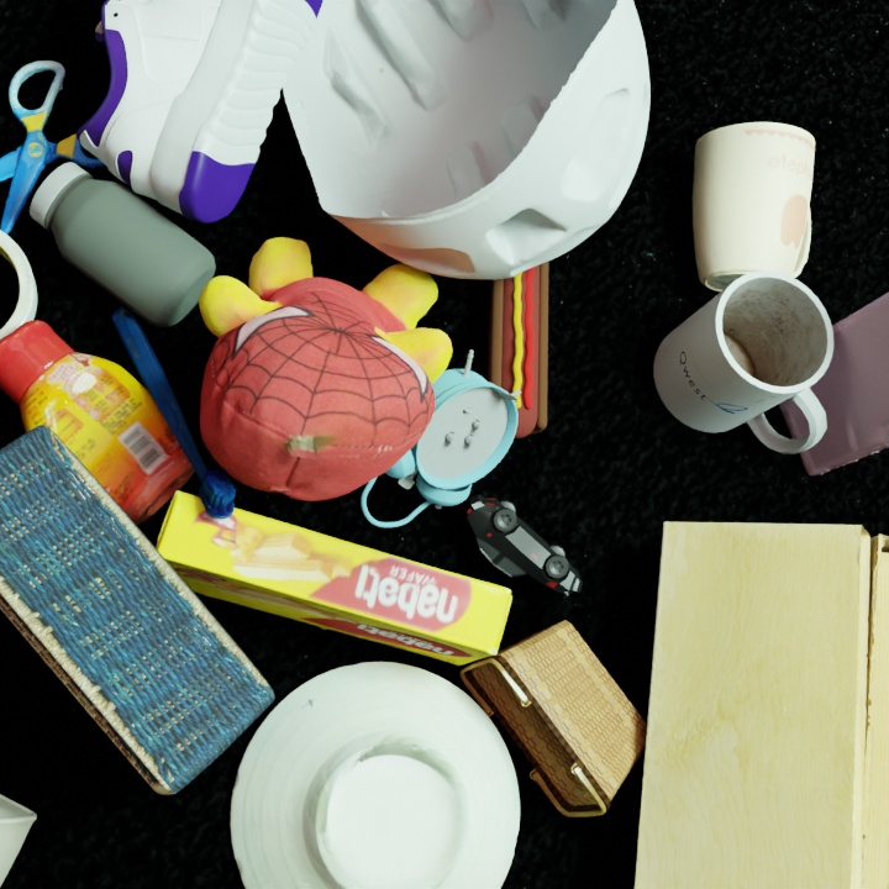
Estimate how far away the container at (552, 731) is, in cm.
70.1
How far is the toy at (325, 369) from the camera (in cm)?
65.5
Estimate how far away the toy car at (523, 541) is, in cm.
73.0
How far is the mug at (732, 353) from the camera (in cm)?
76.8
